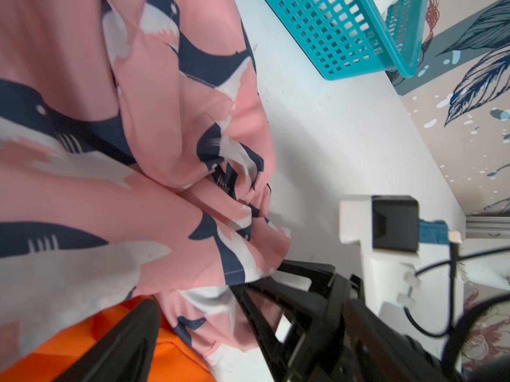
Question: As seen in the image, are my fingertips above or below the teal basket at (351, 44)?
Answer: Below

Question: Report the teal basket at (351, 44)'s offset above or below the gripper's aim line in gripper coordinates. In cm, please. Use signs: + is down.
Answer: -11.5

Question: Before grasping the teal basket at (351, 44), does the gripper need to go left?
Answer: No

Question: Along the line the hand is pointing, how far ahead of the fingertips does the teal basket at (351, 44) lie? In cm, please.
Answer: 23.2

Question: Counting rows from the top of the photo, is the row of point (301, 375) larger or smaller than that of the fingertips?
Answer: Larger

